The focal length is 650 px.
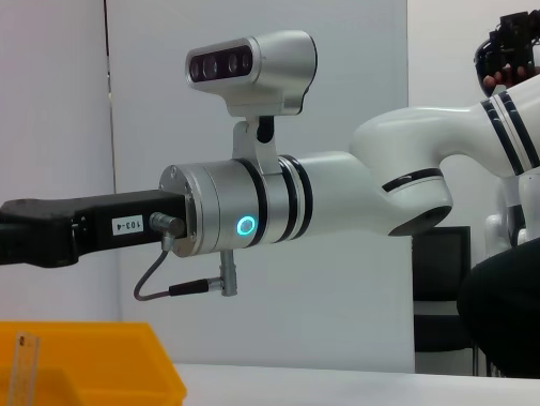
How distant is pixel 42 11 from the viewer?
29.65 inches

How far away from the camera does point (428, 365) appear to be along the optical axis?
245.0cm

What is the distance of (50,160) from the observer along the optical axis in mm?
757

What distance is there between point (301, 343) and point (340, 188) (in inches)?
15.68

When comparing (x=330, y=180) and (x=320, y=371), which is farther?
(x=320, y=371)

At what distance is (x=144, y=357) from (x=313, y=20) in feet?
1.572

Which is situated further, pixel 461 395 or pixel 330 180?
pixel 461 395

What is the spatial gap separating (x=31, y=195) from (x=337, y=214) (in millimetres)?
382

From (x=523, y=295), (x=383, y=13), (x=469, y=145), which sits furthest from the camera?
(x=523, y=295)

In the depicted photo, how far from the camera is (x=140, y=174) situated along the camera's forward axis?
89.0cm

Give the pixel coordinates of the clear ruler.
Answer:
(19, 373)

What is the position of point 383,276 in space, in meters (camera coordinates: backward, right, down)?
(-0.819, 0.142, 0.093)

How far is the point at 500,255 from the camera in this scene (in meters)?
1.236

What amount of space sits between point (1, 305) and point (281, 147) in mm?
385

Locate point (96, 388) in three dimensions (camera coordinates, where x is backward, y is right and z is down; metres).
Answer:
(-0.572, -0.153, 0.164)

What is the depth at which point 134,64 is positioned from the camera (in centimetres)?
88.7

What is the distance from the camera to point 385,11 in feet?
2.655

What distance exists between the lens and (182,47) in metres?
0.871
